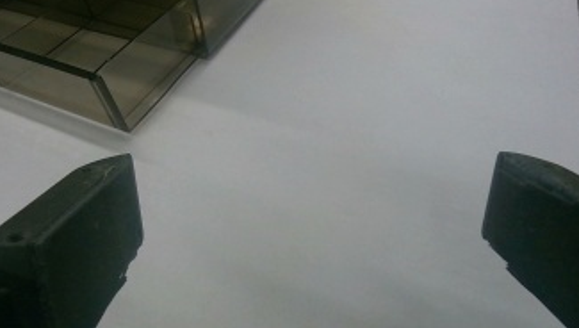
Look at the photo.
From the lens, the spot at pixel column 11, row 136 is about 6.7 inches away.
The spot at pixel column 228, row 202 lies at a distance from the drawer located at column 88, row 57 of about 4.9 inches.
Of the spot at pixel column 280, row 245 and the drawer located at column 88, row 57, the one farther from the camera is the drawer located at column 88, row 57.
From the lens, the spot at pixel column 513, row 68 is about 7.6 inches away.
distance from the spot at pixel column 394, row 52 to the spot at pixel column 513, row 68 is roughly 2.3 inches
